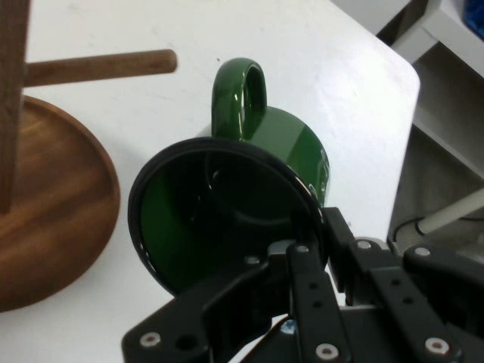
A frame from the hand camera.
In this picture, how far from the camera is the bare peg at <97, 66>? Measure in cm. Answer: 18.1 cm
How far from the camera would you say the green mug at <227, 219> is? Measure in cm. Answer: 24.1 cm
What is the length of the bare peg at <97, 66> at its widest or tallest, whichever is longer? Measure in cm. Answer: 5.9 cm
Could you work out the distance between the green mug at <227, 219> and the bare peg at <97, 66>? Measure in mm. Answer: 102 mm
